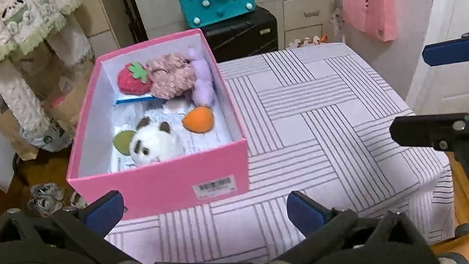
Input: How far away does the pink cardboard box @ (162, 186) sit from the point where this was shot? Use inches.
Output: roughly 11.1 in
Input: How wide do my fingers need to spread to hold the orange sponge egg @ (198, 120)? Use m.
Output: roughly 0.054 m
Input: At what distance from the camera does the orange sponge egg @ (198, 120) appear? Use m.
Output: roughly 0.402 m
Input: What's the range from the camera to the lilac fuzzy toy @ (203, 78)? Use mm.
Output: roughly 419 mm
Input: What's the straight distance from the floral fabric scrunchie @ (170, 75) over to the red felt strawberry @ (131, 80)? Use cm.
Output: roughly 6.7 cm
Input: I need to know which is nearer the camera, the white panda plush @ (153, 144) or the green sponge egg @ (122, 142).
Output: the white panda plush
